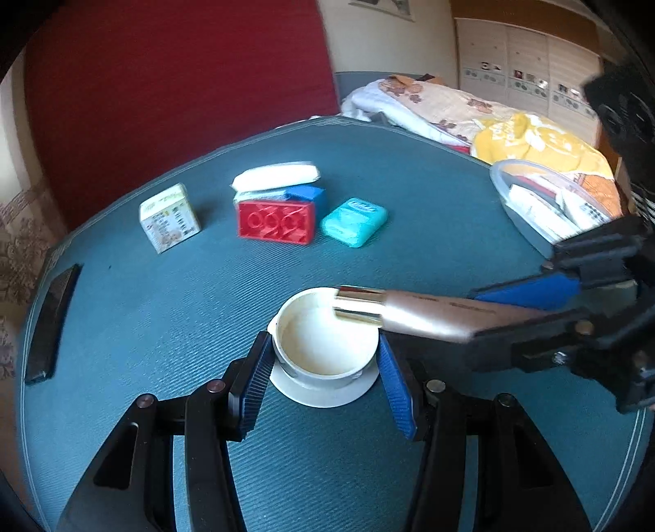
Estimate the distance between the camera and the spot at [420, 384]. Reply in plain English.
Roughly 76 mm from the viewpoint.
Is it the spot at [324, 320] or the spot at [401, 282] that's farther from the camera? Reply in plain English.
The spot at [401, 282] is further.
Need depth of the spot at [392, 93] from the camera. Reply in plain English.
The camera is 1251 mm from the spot at [392, 93].
